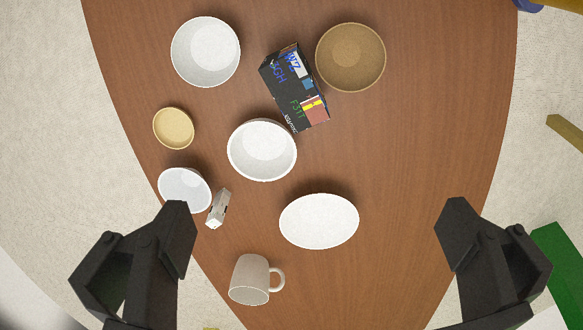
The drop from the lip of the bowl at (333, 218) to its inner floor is 33 mm.
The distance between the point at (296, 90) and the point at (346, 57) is 110 mm.
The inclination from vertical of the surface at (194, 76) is 17°.
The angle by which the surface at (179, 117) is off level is 0°.
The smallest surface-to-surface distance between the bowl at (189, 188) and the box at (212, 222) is 6 mm.
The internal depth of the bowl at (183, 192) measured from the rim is 39 mm.
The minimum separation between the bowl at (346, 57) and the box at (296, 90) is 8 mm.
